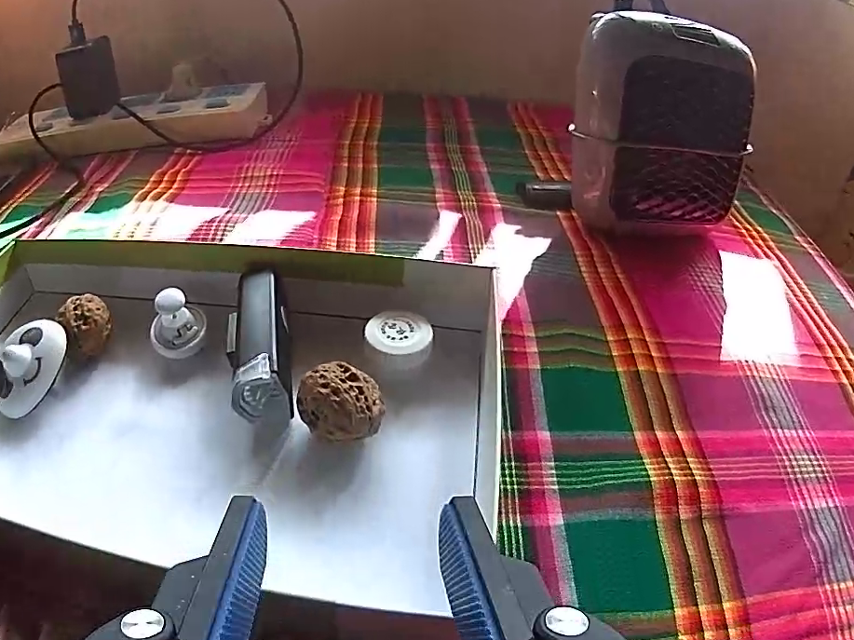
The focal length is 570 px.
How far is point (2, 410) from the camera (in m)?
0.214
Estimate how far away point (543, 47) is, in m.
0.443
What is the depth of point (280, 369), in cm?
20.2
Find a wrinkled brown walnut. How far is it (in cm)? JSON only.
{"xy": [338, 398], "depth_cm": 19.0}
